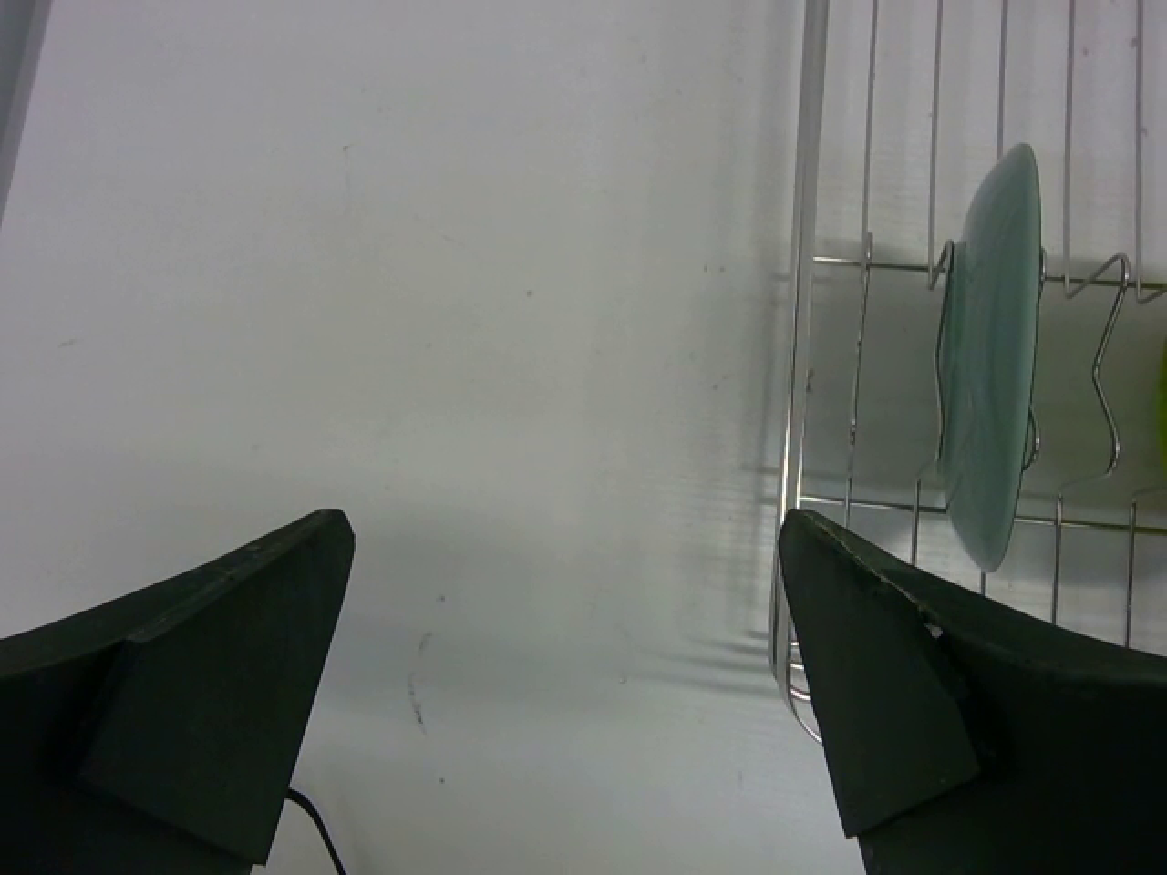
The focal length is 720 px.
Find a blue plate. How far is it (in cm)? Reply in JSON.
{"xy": [994, 277], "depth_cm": 20.1}
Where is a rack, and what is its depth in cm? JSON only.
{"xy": [1116, 274], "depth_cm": 33.0}
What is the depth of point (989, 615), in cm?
8.8
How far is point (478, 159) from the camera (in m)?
0.358
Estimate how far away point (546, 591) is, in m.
0.333
